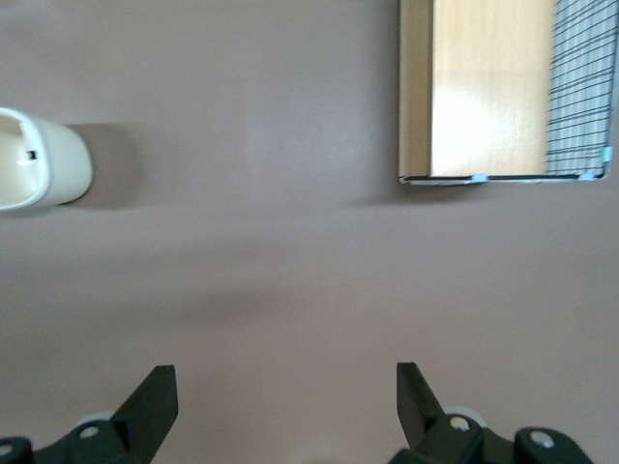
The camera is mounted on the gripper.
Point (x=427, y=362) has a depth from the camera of 0.69 m.
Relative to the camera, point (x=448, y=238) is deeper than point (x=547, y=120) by 0.18 m.
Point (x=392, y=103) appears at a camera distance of 0.62 m.
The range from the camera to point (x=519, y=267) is 0.68 m.
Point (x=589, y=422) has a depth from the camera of 0.73 m.
